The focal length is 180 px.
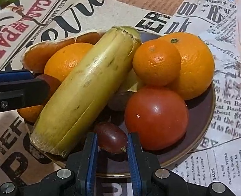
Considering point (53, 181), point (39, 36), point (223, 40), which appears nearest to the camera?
point (53, 181)

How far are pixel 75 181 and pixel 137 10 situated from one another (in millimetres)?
308

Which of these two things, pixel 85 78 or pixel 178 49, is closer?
pixel 85 78

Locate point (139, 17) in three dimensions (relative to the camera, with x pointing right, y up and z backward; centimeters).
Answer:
(3.4, 13.9, -29.7)

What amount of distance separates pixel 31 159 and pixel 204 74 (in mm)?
169

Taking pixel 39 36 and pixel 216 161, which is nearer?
pixel 216 161

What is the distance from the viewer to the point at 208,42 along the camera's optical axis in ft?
0.77

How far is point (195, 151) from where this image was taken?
14.3cm

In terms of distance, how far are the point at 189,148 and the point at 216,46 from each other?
0.17 metres

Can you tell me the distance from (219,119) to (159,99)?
0.261 feet

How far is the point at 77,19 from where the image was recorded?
288 mm

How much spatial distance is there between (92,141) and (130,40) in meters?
0.07

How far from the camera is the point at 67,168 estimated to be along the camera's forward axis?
83mm

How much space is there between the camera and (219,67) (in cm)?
20.0

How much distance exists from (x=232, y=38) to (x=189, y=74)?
172 mm

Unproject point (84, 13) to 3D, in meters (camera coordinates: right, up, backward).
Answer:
(-0.062, 0.148, -0.296)

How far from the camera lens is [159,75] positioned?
0.394 feet

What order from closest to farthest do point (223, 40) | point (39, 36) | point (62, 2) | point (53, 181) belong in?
1. point (53, 181)
2. point (223, 40)
3. point (39, 36)
4. point (62, 2)

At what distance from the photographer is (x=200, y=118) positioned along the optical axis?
147mm

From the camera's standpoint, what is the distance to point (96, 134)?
0.12m

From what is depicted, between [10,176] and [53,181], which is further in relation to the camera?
[10,176]

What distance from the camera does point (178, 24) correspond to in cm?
27.3

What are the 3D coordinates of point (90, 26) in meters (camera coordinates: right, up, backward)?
(-0.049, 0.117, -0.284)
